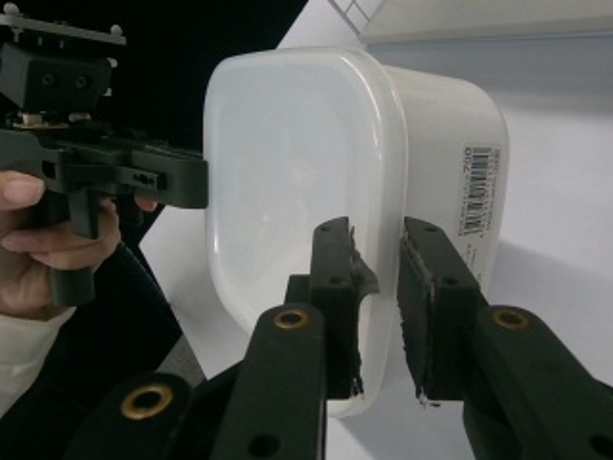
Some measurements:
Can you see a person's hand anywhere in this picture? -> Yes, a hand is visible at the left, holding a black device.
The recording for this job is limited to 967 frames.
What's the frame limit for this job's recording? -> 967 frames.
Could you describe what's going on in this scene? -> A white plastic tub with a barcode label on its side sits on a pale surface, with black gripper jaws in the foreground close to its rim. At the left, a hand holds another black gripper-like device against the tub. The background at the upper left is very dark.
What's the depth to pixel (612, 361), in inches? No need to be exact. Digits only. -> 6
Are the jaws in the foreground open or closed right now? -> The jaws are open, with a gap between them.
